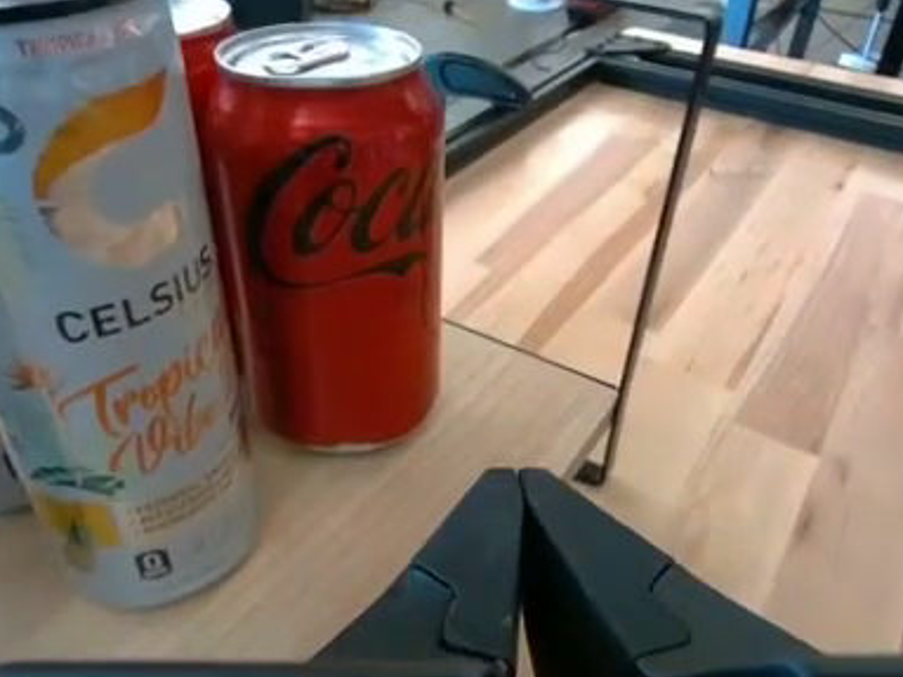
Question: Check whether the width of the Coca-Cola can located at (328, 114) is under 3 cm. Answer in JSON.
Answer: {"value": false}

Question: What would the Coca-Cola can located at (328, 114) measure tip to tip? I need it in centimeters. Answer in JSON.
Answer: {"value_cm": 12.7}

Question: The Coca-Cola can located at (328, 114) is how far from the camera? I need it in centimeters. Answer in JSON.
Answer: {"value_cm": 18.5}

